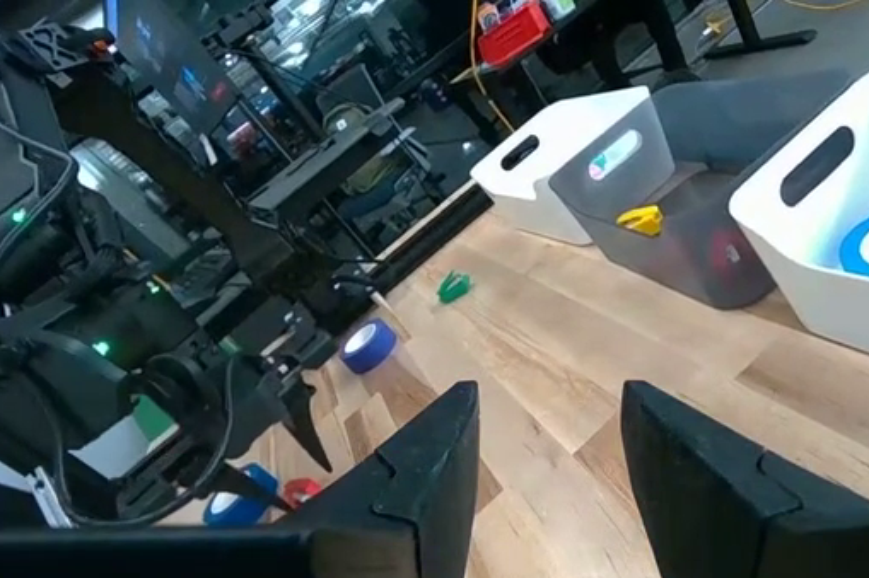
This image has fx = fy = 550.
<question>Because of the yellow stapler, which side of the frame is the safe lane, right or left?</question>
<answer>left</answer>
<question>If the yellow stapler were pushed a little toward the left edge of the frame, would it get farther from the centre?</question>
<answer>no</answer>
